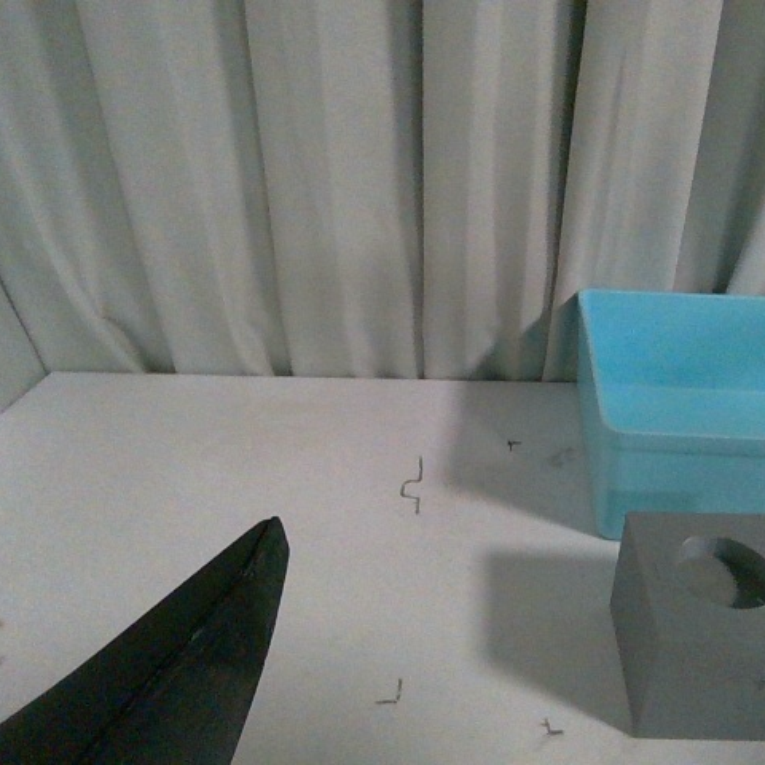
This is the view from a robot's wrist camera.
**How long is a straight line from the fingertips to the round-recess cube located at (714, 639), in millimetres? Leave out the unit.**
241

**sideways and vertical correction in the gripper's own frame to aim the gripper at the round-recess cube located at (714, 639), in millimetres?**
104 right and 180 down

